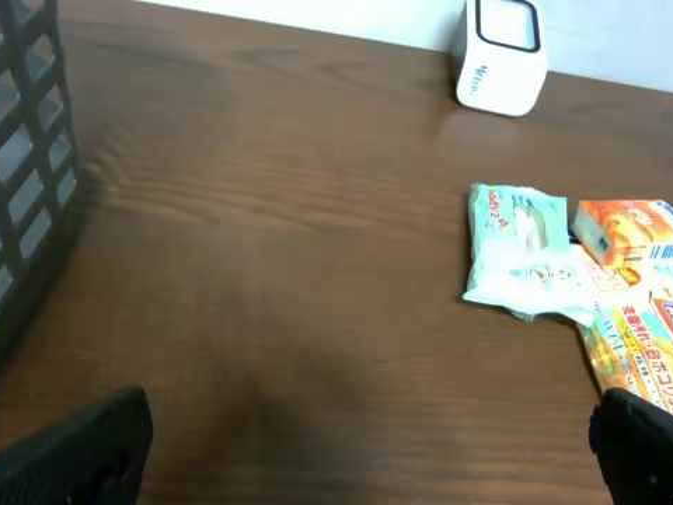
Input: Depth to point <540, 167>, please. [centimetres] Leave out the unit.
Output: 43.0
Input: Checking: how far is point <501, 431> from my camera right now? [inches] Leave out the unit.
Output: 9.5
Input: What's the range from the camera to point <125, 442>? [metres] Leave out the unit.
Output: 0.089
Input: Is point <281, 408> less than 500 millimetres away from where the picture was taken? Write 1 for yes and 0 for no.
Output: 1
